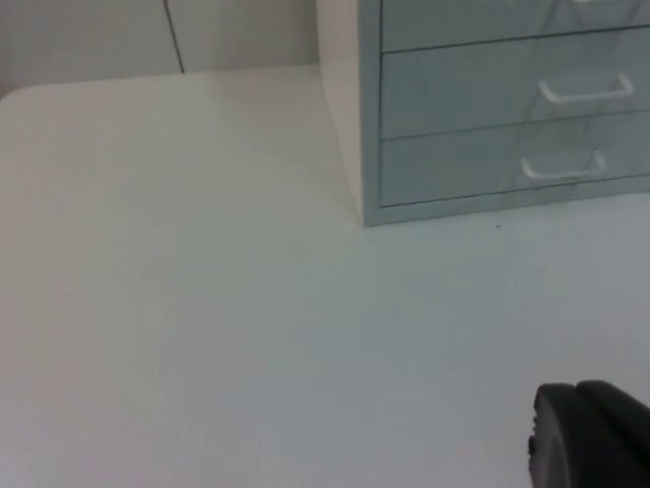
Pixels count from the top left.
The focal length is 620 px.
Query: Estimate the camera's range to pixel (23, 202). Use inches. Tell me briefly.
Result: Measured from the camera, pixel (23, 202) is 24.0in away.
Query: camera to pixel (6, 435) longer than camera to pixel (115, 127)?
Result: no
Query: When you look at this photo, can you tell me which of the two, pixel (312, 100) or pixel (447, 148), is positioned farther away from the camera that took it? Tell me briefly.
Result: For pixel (312, 100) versus pixel (447, 148), the deeper object is pixel (312, 100).
